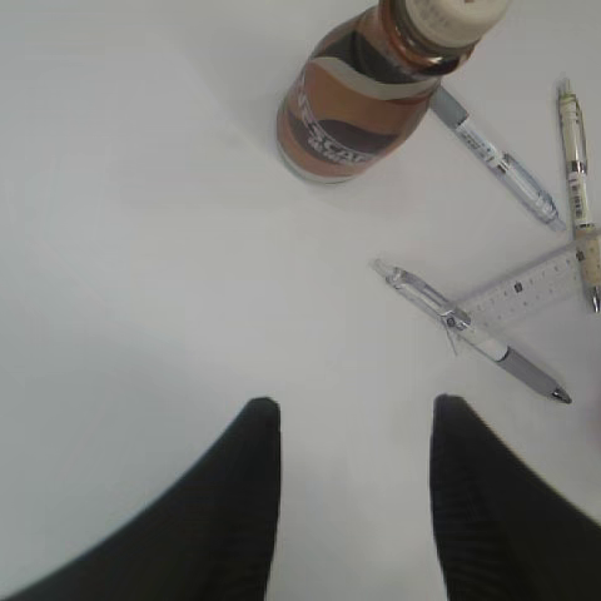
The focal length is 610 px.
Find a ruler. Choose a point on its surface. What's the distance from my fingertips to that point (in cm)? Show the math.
Where the fingertips would meet: pixel (358, 441), depth ≈ 12.0 cm
Ruler: pixel (550, 278), depth ≈ 37.7 cm
Forward = object depth − fingertip depth = 37.7 − 12.0 = 25.7 cm
Right of the fingertips ≈ 12.2 cm
Down from the fingertips ≈ -3.2 cm
Total distance = √(forward² + right² + down²) = √(25.7² + 12.2² + (-3.2)²) = 28.6 cm
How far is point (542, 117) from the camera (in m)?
0.40
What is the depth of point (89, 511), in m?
0.29
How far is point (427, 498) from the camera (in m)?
0.35
